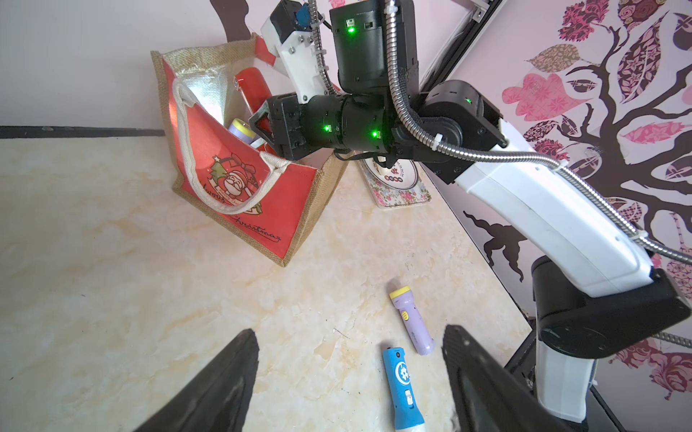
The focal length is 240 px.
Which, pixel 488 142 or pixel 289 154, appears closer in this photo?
pixel 488 142

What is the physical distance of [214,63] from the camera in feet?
1.165

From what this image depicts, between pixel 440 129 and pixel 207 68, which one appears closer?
pixel 440 129

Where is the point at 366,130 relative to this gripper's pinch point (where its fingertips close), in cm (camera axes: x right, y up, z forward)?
(1.8, 12.2, 14.6)

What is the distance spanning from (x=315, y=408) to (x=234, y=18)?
0.648m

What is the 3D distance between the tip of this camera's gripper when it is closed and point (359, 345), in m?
0.395

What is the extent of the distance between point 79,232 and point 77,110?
23.1cm

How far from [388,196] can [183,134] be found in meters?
0.506

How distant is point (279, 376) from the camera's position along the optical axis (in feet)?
1.205

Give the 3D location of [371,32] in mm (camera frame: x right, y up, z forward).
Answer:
(18, 133, 195)

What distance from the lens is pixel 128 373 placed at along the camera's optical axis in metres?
0.303

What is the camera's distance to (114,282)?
0.343 m

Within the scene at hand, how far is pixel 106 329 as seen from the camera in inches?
12.42

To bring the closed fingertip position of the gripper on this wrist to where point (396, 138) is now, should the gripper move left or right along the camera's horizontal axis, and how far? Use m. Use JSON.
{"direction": "right", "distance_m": 0.045}

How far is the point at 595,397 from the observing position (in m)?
0.614

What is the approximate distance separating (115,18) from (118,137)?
18.5 cm

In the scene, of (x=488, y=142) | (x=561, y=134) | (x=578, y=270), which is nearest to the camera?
(x=488, y=142)

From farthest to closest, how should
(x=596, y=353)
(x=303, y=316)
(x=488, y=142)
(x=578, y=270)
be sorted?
(x=303, y=316) > (x=596, y=353) > (x=578, y=270) > (x=488, y=142)

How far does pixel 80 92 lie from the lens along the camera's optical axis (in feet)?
1.375

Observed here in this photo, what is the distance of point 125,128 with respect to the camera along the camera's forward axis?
48.8cm

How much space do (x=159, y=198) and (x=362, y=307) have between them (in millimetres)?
421

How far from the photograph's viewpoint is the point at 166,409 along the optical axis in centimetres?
6.0

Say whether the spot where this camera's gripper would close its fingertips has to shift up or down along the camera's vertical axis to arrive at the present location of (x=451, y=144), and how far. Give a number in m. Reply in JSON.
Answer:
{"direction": "up", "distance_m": 0.100}

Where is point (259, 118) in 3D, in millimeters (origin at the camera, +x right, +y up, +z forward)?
(-113, 106, 306)

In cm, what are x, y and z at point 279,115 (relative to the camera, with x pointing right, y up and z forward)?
(-7.8, 9.6, 27.0)

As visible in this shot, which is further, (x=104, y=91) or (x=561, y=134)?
(x=561, y=134)

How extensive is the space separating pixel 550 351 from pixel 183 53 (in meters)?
0.606
